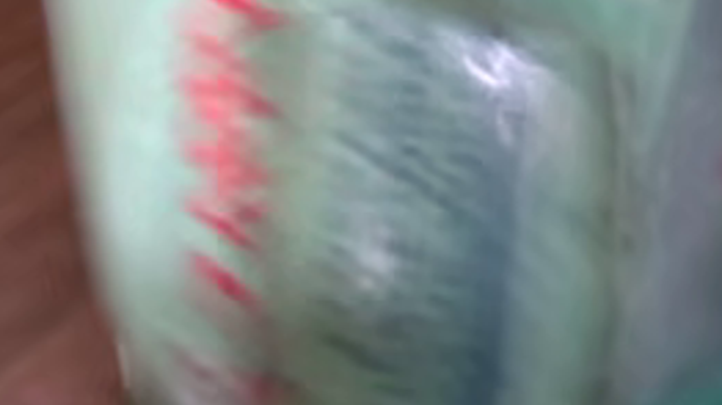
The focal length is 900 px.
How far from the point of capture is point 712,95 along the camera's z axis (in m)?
0.117

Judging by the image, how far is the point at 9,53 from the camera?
112mm

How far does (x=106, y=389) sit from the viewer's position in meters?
0.121

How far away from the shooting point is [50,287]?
11.7 cm

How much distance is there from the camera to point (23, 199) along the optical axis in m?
0.115
